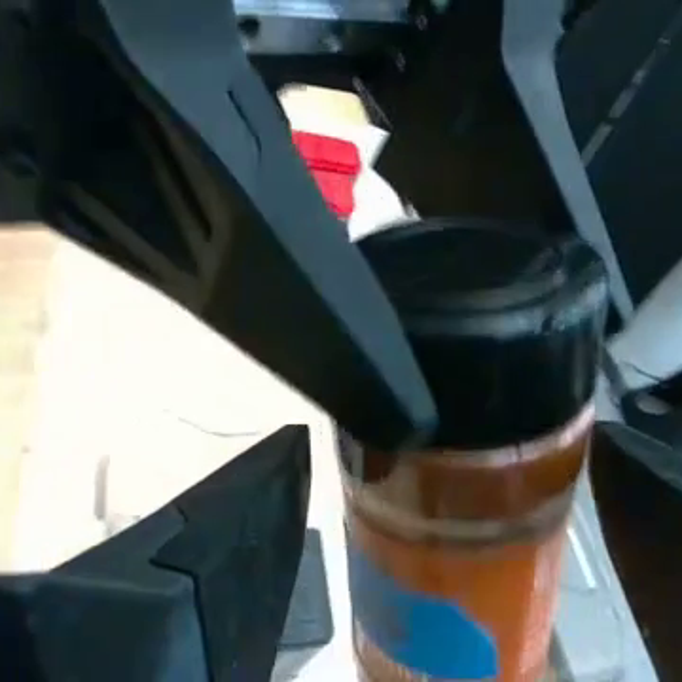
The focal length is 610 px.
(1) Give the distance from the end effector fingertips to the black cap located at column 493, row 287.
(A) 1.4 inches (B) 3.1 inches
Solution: (A) 1.4 inches
